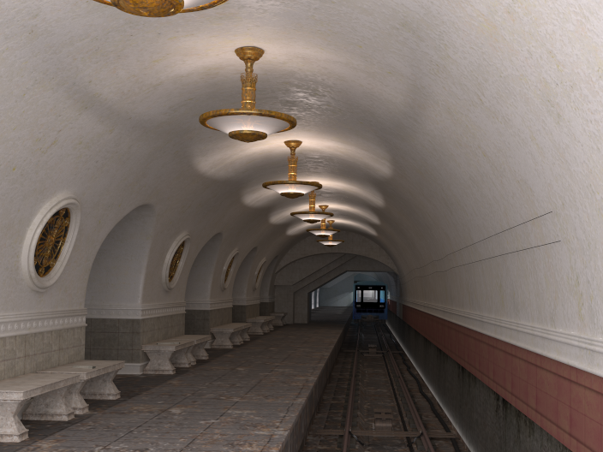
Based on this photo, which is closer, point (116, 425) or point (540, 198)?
point (540, 198)

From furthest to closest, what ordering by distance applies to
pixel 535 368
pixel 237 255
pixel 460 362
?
pixel 237 255 > pixel 460 362 > pixel 535 368

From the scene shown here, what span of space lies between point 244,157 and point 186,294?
705 cm

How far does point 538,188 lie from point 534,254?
1.05 meters

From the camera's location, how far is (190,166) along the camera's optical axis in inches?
481

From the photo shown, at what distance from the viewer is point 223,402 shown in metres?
10.2

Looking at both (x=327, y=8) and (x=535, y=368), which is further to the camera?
(x=535, y=368)

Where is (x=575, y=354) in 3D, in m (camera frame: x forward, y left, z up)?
(5.80, -2.12, -1.00)

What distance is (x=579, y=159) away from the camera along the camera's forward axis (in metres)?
4.88

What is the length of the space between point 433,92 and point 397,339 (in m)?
32.3

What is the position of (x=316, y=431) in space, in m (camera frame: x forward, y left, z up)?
(13.61, -0.27, -3.71)

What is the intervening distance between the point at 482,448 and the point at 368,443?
2.71 metres

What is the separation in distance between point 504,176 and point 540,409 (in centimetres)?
220

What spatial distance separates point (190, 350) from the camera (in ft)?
49.7

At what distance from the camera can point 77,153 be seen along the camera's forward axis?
8.70 meters

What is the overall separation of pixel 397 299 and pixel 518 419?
1107 inches

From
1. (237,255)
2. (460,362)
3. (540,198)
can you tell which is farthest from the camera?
(237,255)

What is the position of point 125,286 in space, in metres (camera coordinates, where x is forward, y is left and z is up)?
(13.51, 3.12, -1.07)

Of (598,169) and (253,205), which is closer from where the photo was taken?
(598,169)

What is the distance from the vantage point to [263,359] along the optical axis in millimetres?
16506

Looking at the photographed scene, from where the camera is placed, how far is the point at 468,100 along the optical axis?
21.1ft

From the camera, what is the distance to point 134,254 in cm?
1340

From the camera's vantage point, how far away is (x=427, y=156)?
956 cm
